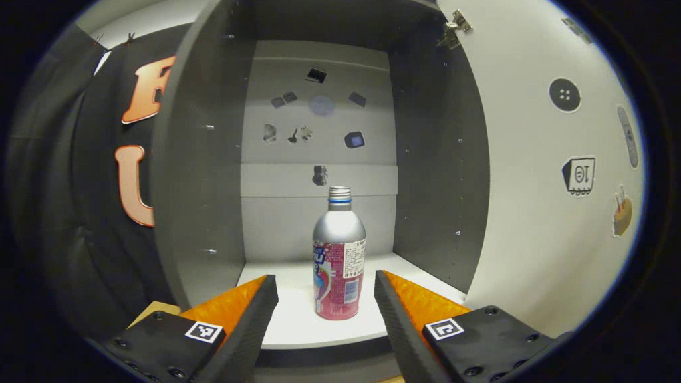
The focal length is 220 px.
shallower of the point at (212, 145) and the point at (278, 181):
The point at (212, 145)
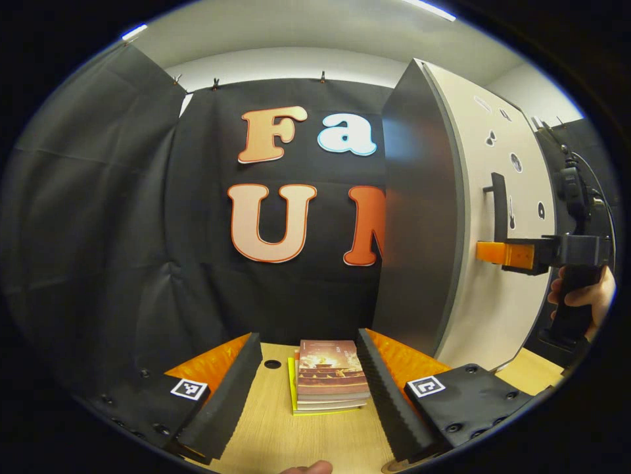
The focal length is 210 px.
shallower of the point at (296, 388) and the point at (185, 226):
The point at (296, 388)
